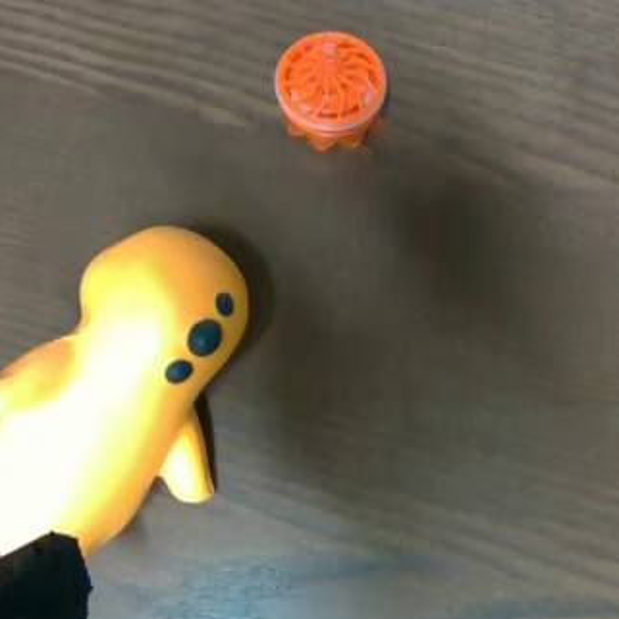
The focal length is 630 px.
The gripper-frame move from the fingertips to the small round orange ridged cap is 1.9 cm left, 6.0 cm up and 24.5 cm forward.
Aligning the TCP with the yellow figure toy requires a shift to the left.
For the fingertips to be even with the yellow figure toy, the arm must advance 10.8 cm.
